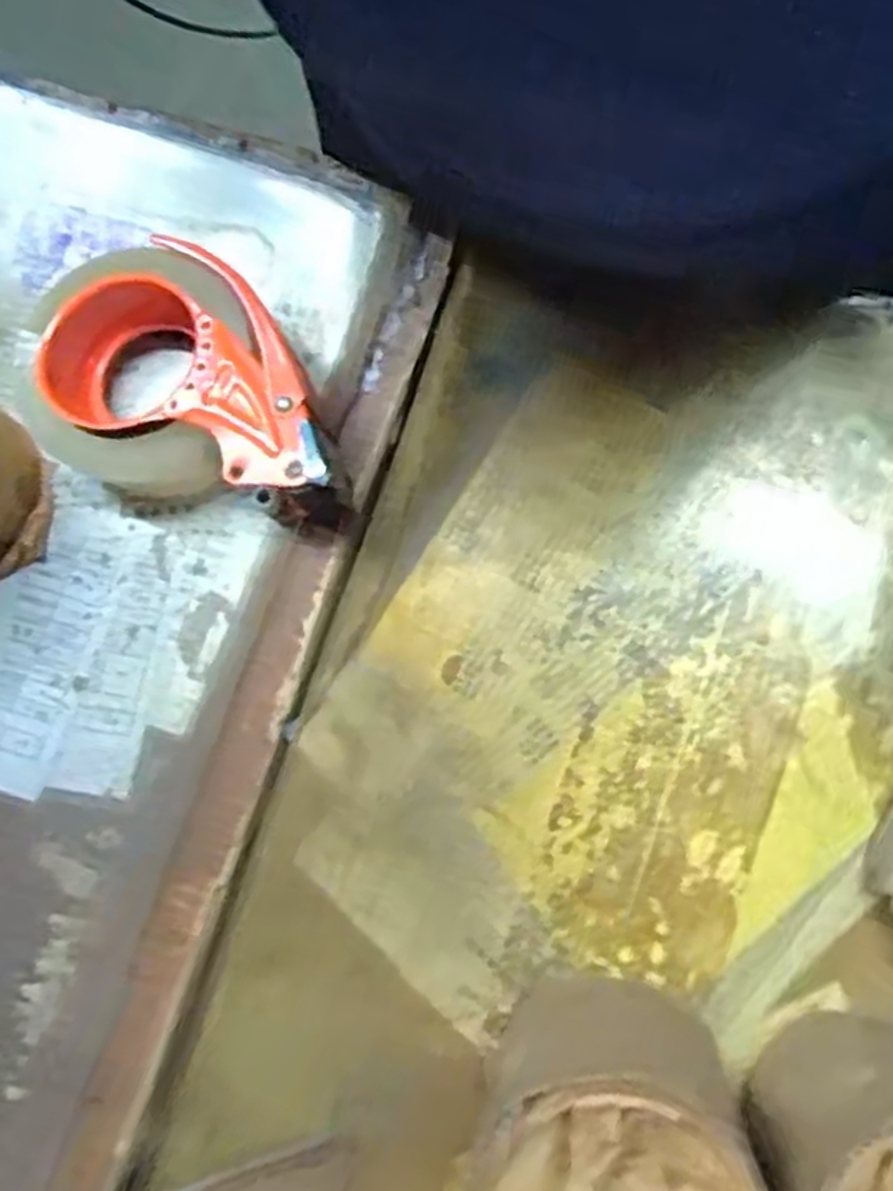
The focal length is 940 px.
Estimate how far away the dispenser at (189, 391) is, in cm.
46.4
